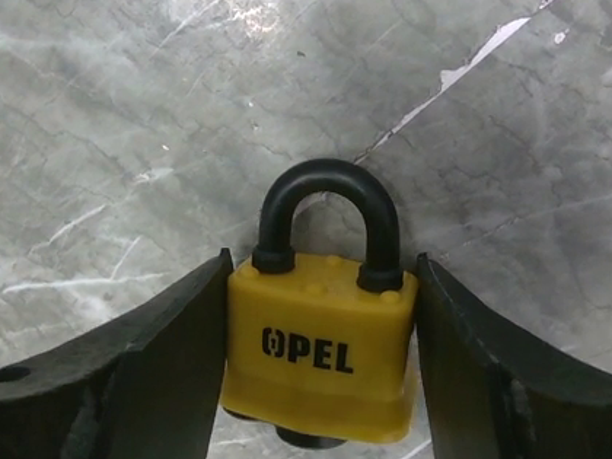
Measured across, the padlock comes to 4.2 cm.
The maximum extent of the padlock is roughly 6.4 cm.
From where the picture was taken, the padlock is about 12.9 cm away.
